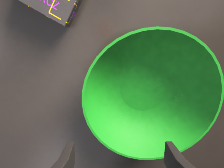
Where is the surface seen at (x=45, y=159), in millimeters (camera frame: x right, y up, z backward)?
(-114, -129, -286)

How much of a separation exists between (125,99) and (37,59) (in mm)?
141

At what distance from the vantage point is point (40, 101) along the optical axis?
0.254m

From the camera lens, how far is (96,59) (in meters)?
0.188

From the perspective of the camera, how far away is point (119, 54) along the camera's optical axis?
21.7 centimetres

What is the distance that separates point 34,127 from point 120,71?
164 mm

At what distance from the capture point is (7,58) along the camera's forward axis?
23.3cm

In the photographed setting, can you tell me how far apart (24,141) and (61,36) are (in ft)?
0.597

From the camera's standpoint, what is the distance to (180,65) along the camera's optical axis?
232 millimetres

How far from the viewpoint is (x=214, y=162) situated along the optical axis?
30.1cm

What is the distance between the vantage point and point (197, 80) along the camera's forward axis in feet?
0.750

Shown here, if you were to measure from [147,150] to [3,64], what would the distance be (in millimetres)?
239

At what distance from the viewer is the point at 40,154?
0.282 m

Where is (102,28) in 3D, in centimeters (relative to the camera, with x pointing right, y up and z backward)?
(-1.3, 7.6, -22.7)

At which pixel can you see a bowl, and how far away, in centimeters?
(152, 92), 25.3 centimeters
